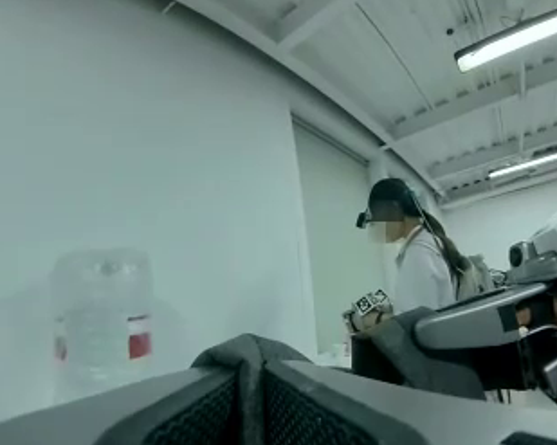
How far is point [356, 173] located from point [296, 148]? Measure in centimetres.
98.4 centimetres

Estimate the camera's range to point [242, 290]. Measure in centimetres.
121.4 centimetres

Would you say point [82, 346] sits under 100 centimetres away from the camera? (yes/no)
Yes

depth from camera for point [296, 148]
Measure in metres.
2.121 metres

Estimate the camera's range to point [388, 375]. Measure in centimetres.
18.3 centimetres

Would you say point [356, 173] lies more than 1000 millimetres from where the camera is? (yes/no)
Yes

